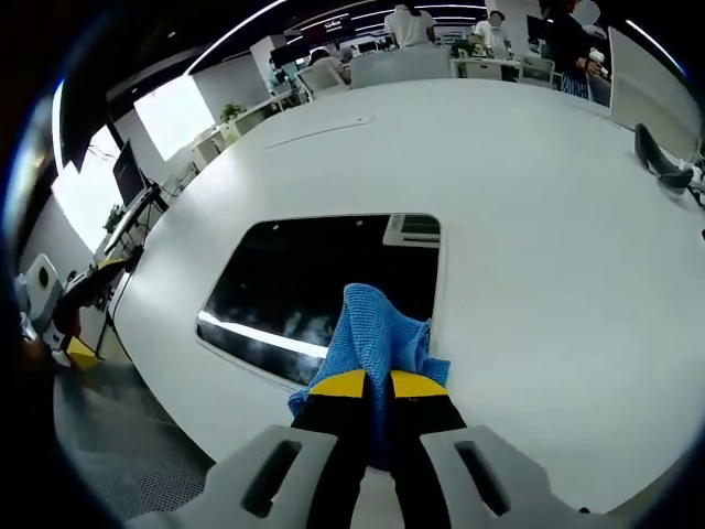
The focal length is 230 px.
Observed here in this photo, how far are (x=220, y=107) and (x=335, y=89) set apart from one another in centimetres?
375.4

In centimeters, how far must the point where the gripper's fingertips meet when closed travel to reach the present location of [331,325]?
4.9

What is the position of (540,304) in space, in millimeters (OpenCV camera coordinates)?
(126, 26, 129)

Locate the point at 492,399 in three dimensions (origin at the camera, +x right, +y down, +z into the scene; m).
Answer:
(0.077, 0.078, 0.106)

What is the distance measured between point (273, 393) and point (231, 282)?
133 millimetres

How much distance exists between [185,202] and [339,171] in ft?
1.82

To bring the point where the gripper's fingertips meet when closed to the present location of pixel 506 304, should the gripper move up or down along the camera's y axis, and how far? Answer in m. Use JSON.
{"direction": "up", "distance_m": 0.030}

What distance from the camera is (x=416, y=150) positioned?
294mm

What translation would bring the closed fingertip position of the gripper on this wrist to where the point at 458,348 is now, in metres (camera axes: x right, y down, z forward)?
(0.048, -0.005, 0.003)

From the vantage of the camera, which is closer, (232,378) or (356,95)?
(232,378)

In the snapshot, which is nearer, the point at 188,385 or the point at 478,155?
the point at 188,385

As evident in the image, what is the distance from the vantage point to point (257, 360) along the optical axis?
0.513 feet

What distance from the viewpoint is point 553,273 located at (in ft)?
0.45

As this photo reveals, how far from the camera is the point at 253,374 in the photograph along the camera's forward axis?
0.511 ft

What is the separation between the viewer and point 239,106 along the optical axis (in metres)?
3.25

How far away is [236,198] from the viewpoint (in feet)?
1.21

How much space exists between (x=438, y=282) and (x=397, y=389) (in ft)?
0.29

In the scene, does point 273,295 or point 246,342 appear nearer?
point 246,342

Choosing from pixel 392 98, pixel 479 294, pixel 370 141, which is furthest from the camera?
pixel 392 98

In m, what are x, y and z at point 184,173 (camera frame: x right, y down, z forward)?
(-3.768, -1.982, 3.477)

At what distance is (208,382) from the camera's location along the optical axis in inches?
6.22

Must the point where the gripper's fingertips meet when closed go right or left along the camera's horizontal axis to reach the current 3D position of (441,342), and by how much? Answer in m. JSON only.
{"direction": "right", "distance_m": 0.037}

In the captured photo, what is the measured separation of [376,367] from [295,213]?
0.22 m

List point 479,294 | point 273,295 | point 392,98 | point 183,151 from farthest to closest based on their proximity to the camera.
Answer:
1. point 183,151
2. point 392,98
3. point 273,295
4. point 479,294

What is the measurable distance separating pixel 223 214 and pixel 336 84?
2078 mm

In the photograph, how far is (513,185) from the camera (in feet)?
0.67

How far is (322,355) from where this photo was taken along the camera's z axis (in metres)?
0.15
